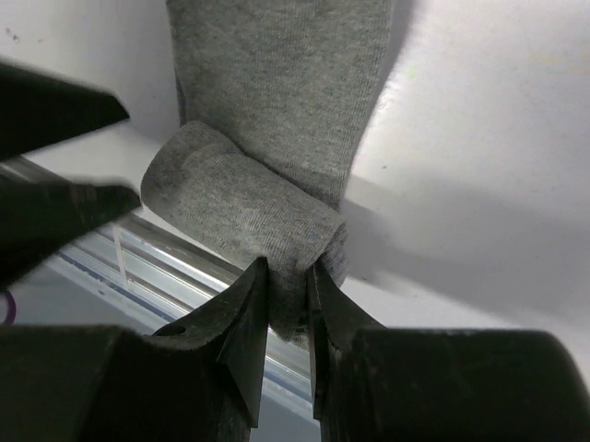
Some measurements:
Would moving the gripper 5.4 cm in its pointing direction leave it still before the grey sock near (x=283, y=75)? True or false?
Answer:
False.
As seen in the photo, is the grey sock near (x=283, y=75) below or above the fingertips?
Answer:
Above.
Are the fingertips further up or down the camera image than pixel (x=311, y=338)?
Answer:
Up.
